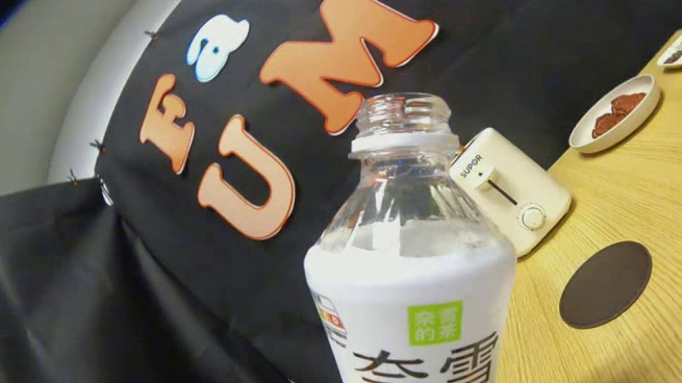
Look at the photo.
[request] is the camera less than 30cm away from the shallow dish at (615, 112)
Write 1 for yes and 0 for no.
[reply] 0
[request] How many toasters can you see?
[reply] Just one
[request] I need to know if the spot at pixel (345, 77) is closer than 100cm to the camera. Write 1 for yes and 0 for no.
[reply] 1
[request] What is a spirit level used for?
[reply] A spirit level is used to check whether a surface is perfectly horizontal or vertical.
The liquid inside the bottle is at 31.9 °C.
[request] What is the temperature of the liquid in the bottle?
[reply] The liquid in the bottle is at 31.9 °C.
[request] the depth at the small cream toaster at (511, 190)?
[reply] 35.4cm
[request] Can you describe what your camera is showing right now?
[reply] A clear-necked plastic bottle with a white label stands close to me, with no cap on it. Behind it, a cream toaster, a dark round mat and white dishes sit on a light wooden surface. Black fabric covers the background, with large orange letters and a pale blue one on it.
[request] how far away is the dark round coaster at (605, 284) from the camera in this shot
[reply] 19.0cm
